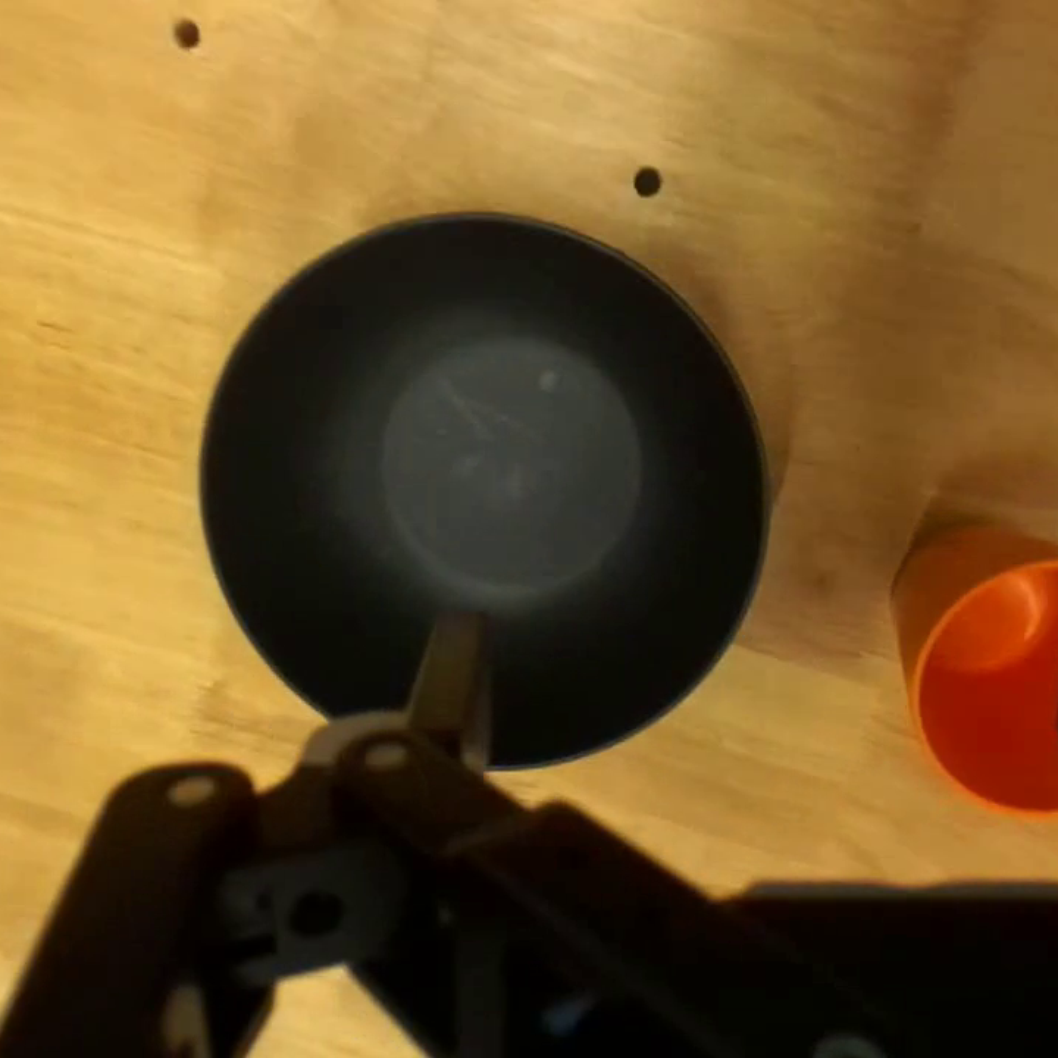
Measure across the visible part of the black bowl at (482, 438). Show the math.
Physical span ≈ 17.1 cm
Edges: (213, 401), (757, 566)
Apparent span = √((757 - 213)² + (566 - 401)²) = 568 px
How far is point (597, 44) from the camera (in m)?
0.348
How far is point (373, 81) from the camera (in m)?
0.357
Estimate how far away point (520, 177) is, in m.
0.360
